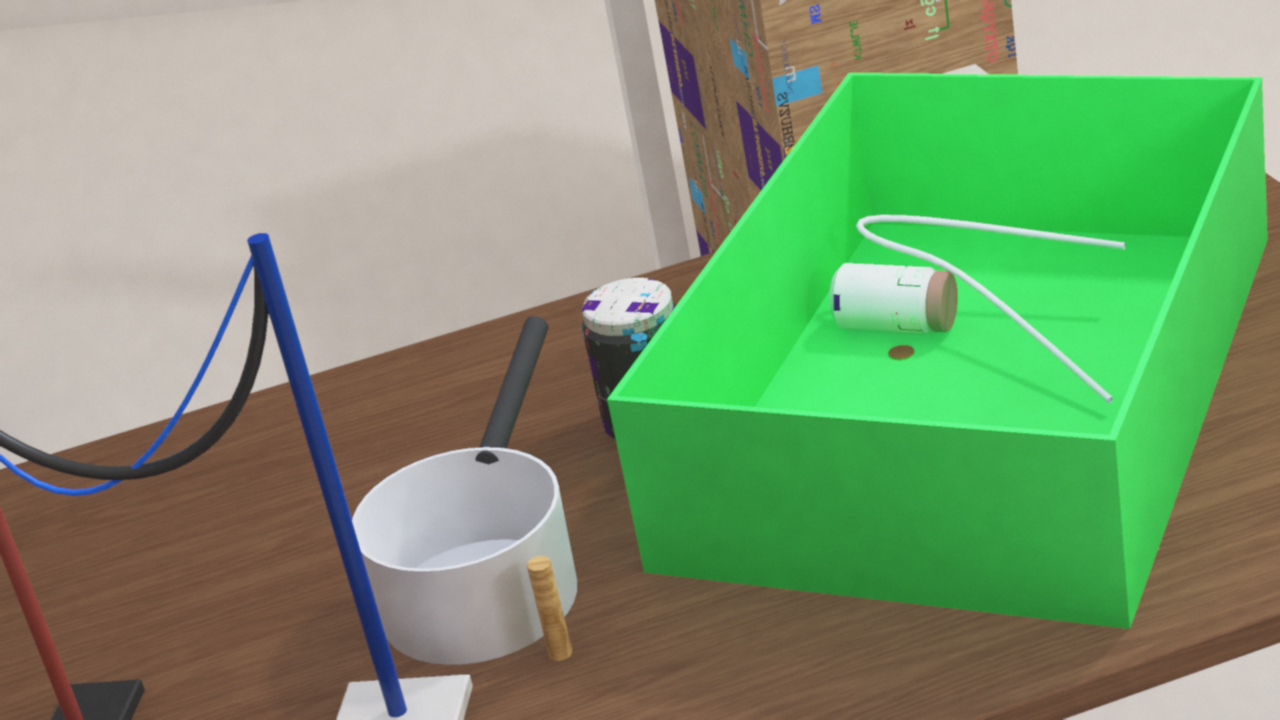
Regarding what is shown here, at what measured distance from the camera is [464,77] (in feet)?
15.39

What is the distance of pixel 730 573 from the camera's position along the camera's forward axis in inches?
69.67

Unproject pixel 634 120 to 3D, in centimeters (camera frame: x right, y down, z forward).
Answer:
(-0.9, -37.3, 341.6)

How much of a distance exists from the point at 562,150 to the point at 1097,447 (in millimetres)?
2803

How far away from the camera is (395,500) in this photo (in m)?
1.83

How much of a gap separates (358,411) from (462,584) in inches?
17.75

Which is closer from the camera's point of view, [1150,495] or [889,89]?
[1150,495]

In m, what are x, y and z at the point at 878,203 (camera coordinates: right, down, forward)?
(0.243, -0.159, 2.237)

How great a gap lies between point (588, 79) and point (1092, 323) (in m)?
2.66

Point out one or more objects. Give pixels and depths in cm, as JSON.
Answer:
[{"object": "jar", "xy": [893, 298], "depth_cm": 202.1}, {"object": "pot", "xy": [467, 527], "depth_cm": 187.2}]

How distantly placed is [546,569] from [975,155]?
724mm

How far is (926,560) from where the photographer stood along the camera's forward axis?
1.68 meters

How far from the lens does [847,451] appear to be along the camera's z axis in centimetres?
165.5

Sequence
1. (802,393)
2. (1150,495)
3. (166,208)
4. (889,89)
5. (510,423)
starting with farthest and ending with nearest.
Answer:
1. (166,208)
2. (889,89)
3. (802,393)
4. (510,423)
5. (1150,495)

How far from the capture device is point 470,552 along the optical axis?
1.87 meters

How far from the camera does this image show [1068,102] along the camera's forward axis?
6.867ft

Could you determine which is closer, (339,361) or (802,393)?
(802,393)

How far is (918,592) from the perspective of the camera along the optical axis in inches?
67.01
